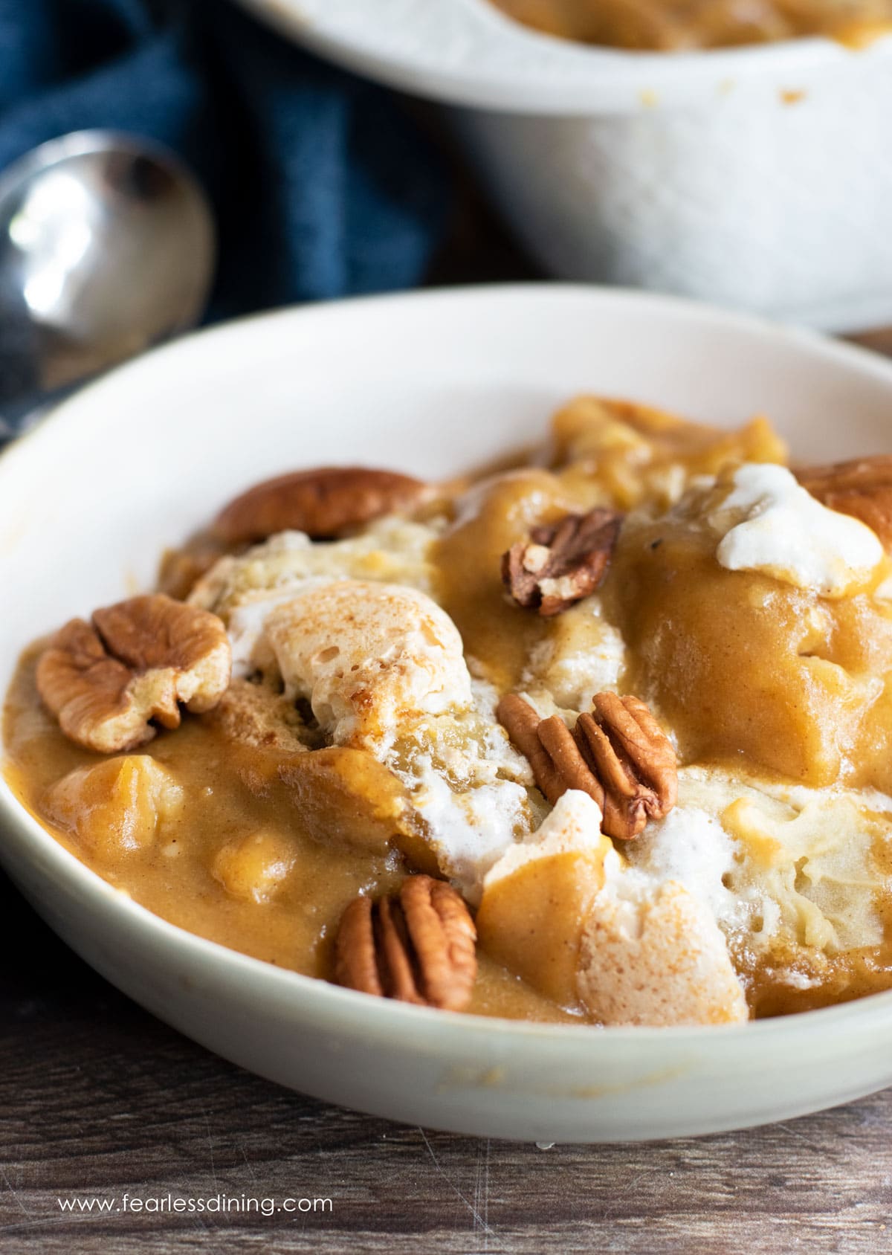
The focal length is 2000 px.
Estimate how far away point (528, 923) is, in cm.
22.4
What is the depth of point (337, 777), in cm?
23.5
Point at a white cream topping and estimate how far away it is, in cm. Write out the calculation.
Location: (791, 534)
Edges: (722, 501), (871, 571)
Span in pixels = √((871 - 722)² + (571 - 501)²) = 165 px
Physical span ≈ 2.0 cm
Depth = focal length × physical span / span in pixels = 2000 × 2.0 / 165 = 24.2 cm
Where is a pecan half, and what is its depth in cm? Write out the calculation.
Location: (317, 502)
Edges: (213, 525), (424, 485)
Span in pixels = √((424 - 213)² + (525 - 485)²) = 215 px
Physical span ≈ 3.1 cm
Depth = focal length × physical span / span in pixels = 2000 × 3.1 / 215 = 28.8 cm
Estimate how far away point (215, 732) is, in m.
0.250
